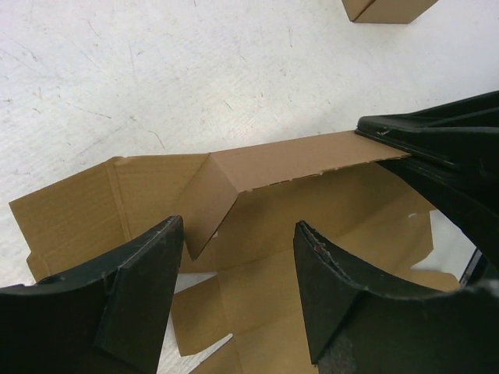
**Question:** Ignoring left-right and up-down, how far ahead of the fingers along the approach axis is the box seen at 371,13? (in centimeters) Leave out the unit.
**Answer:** 28.5

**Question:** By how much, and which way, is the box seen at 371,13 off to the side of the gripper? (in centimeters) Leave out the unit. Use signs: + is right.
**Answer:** 13.7

